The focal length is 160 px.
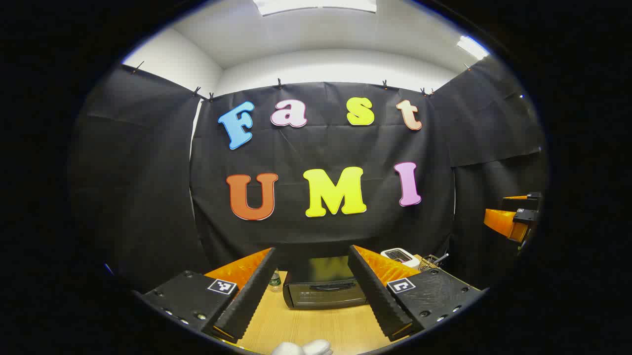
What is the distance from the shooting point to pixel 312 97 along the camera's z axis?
2.767 ft

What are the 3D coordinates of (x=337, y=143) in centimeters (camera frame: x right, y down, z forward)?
(13.2, -23.1, 82.7)

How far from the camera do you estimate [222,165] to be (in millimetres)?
788

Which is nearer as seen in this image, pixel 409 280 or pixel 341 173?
pixel 409 280

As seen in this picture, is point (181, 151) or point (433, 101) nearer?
point (181, 151)

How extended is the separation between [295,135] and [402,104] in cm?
77.9

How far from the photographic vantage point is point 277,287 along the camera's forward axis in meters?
0.476

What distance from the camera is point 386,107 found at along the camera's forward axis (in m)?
0.843

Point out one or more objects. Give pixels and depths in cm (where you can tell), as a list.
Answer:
- black electric oven (323,291): 33.9 cm
- wooden table (316,328)

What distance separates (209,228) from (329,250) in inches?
27.13

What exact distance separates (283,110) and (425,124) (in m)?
0.938

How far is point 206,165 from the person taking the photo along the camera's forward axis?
75.1 cm

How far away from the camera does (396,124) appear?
2.728 ft

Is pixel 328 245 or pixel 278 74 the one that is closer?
pixel 328 245

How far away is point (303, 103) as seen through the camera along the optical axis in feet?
2.750

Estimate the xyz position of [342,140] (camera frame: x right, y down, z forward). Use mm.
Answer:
(160, -252, 828)

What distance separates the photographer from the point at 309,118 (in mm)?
834

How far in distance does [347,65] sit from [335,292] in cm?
155.4
